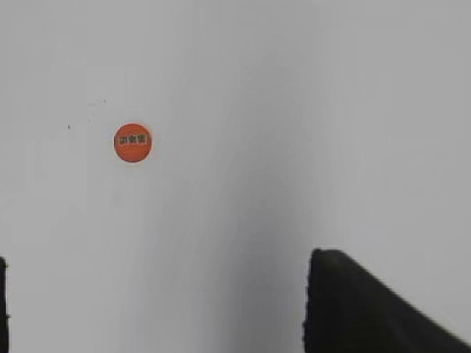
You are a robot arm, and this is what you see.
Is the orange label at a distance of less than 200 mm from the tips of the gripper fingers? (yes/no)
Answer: No
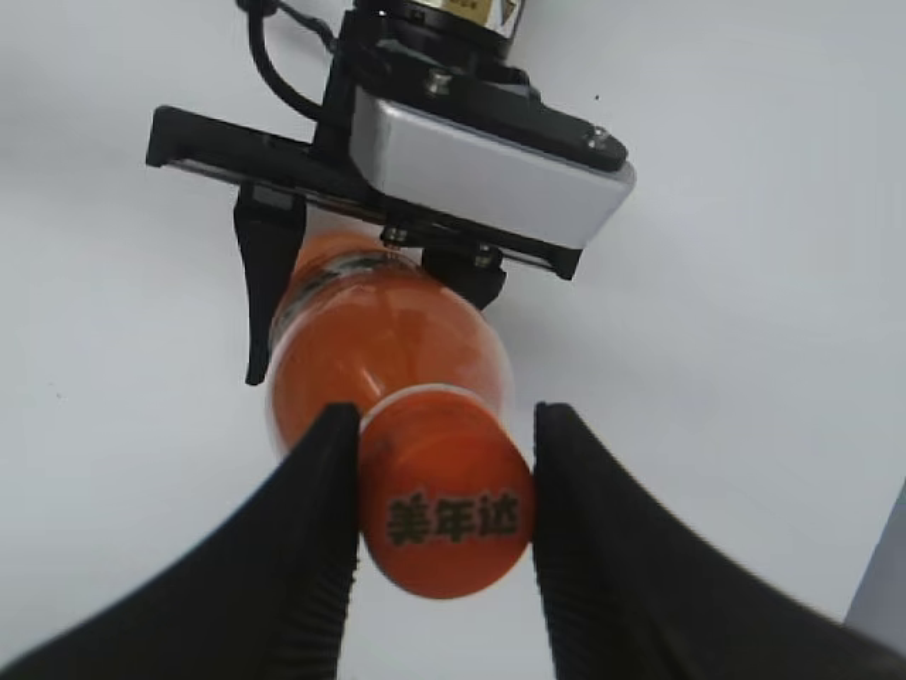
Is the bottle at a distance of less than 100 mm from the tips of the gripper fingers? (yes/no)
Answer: Yes
